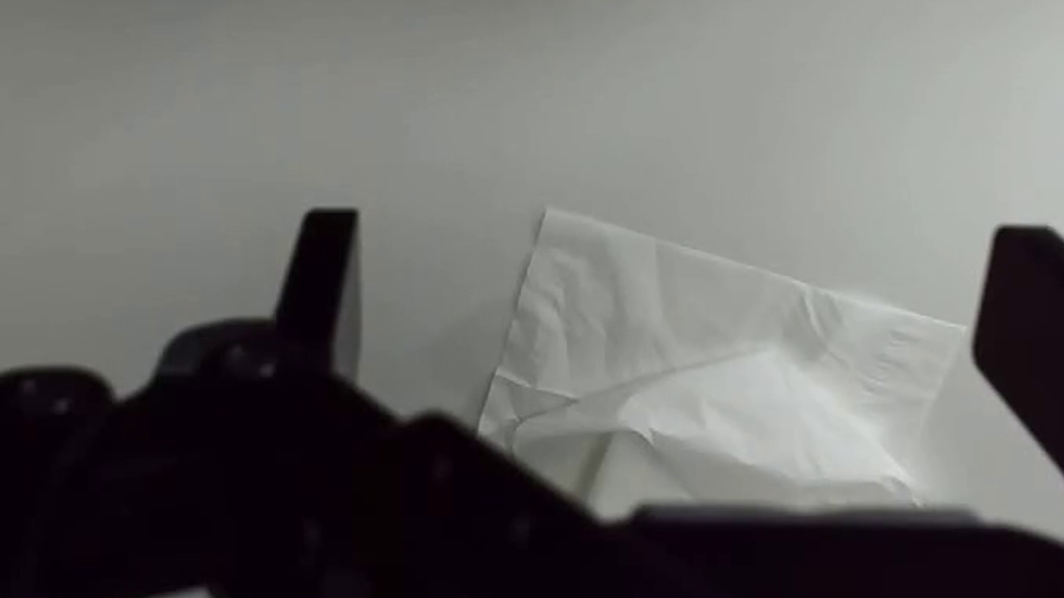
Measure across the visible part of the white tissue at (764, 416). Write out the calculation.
Physical span ≈ 21.2 cm
Edge pixels: (507, 341), (906, 458)
Span in the image = √((906 − 507)² + (458 − 341)²) = 416 px
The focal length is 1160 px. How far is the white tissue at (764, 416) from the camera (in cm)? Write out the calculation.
Distance = focal length × physical span / span in the image = 1160 × 21.2 / 416 = 59.1 cm
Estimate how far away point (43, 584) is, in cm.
8.6
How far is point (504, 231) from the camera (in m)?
0.58
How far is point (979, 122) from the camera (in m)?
0.54
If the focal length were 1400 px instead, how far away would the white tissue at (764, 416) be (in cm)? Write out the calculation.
Distance = focal length × physical span / span in the image = 1400 × 21.2 / 416 = 71.3 cm
